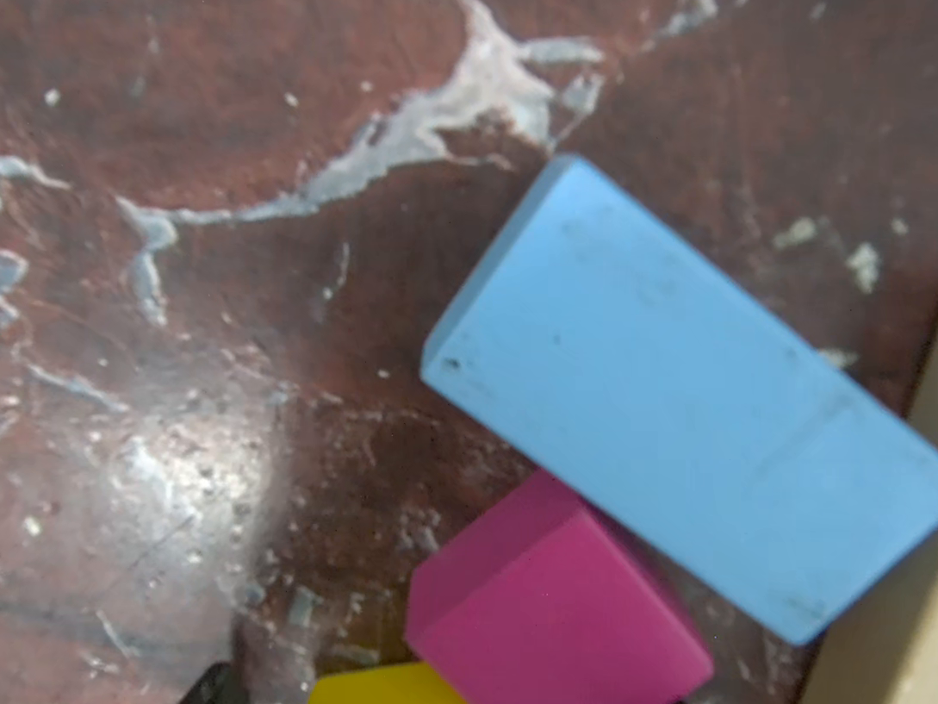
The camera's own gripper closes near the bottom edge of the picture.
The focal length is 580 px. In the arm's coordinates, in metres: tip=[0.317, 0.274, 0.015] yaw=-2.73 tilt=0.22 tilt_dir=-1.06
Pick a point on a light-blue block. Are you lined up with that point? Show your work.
Light-blue block: at (601, 345)
Spot straight below the gripper: (428, 692)
Error right in the image ≈ 0.019 m
Error up in the image ≈ 0.057 m
Image right, in the arm's axes = (cos(yaw), sin(yaw)) = (cos(-2.73), sin(-2.73)) = (-0.916, -0.400)
Image up, in the arm's axes = (-sin(yaw), cos(yaw)) = (0.400, -0.916)
Move = error right × image right + error up × image up = 0.019 × (-0.916, -0.400) + 0.057 × (0.400, -0.916) = (0.005, -0.060) m
Target = tip + move = (0.317, 0.274) + (0.005, -0.060) = (0.322, 0.214) m
Length of the move = √(0.005² + (-0.060)²) = 0.060 m
Lined up (within 0.02 m)? 0.060 ≥ 0.02, so no
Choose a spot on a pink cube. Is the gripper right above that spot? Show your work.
Pink cube: at (543, 622)
Spot straight below the gripper: (428, 692)
Error right in the image ≈ 0.014 m
Error up in the image ≈ 0.023 m
Image right, in the arm's axes = (cos(yaw), sin(yaw)) = (cos(-2.73), sin(-2.73)) = (-0.916, -0.400)
Image up, in the arm's axes = (-sin(yaw), cos(yaw)) = (0.400, -0.916)
Move = error right × image right + error up × image up = 0.014 × (-0.916, -0.400) + 0.023 × (0.400, -0.916) = (-0.004, -0.027) m
Target = tip + move = (0.317, 0.274) + (-0.004, -0.027) = (0.313, 0.247) m
Length of the move = √((-0.004)² + (-0.027)²) = 0.027 m
Lined up (within 0.02 m)? 0.027 ≥ 0.02, so no
